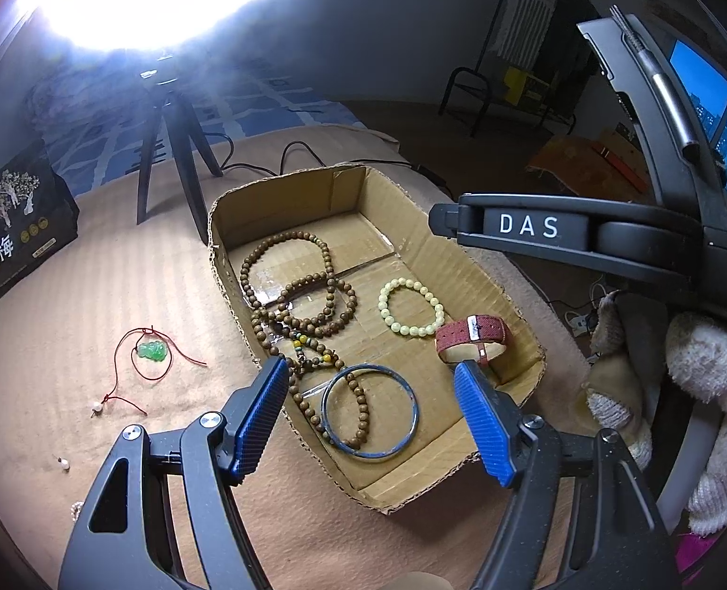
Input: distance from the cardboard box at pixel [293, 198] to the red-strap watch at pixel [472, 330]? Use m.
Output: Just about 0.202 meters.
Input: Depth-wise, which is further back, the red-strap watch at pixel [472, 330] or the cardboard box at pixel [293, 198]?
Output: That would be the cardboard box.
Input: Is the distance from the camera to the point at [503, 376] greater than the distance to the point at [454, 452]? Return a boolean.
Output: True
